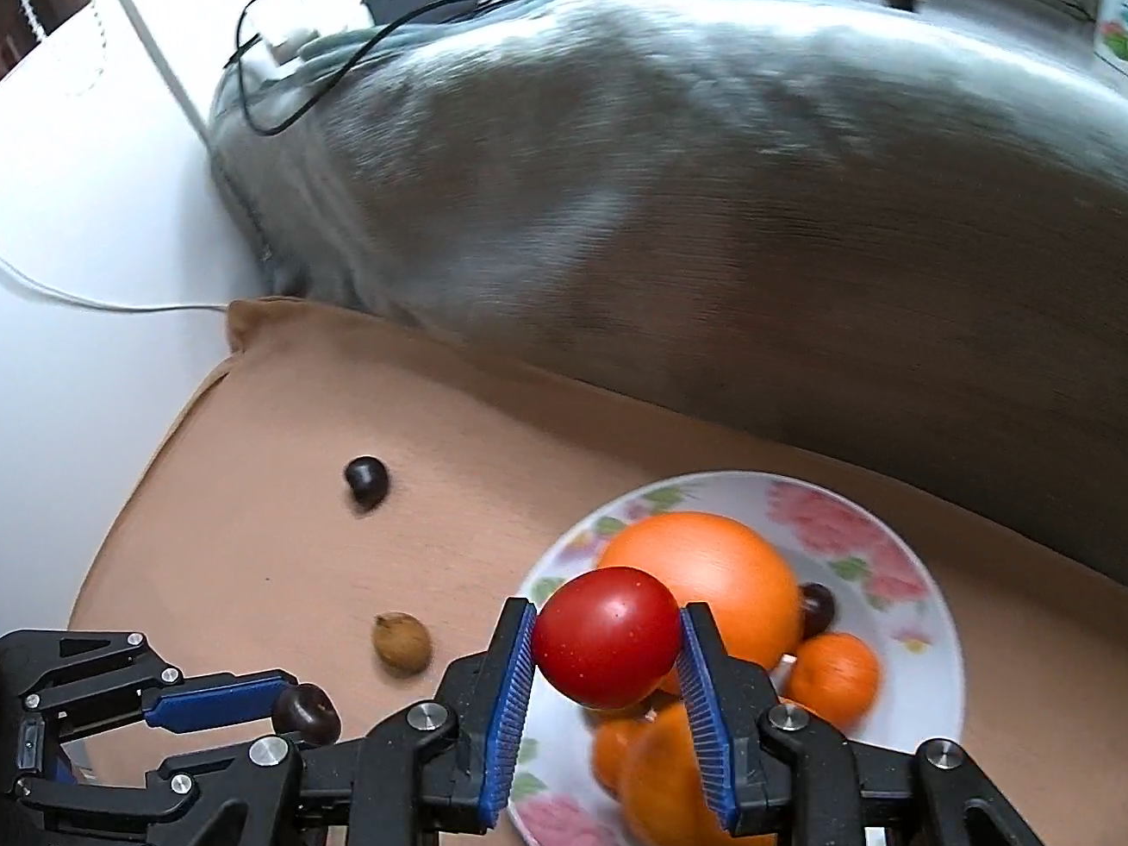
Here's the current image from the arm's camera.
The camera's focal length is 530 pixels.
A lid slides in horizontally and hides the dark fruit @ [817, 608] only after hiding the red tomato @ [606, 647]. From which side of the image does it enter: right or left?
left
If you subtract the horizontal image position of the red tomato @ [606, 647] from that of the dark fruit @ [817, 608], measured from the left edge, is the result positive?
yes
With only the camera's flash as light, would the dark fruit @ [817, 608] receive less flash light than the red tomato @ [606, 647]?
yes
